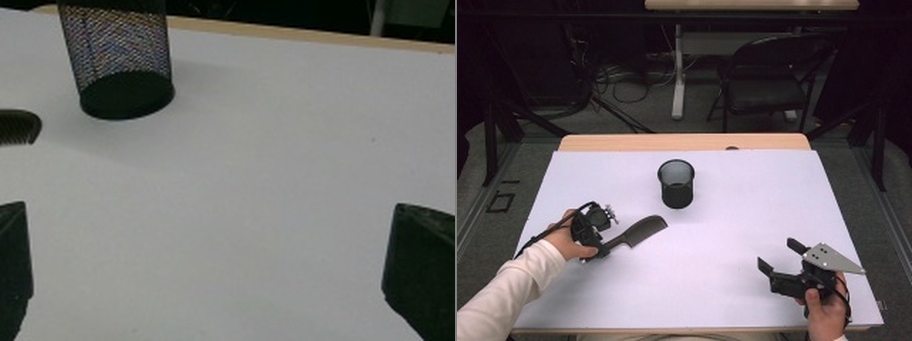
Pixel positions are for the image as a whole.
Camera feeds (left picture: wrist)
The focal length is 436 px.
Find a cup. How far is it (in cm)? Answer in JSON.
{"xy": [118, 42], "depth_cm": 31.2}
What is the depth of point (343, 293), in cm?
20.1
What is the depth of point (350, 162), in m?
0.279
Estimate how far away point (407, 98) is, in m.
0.334
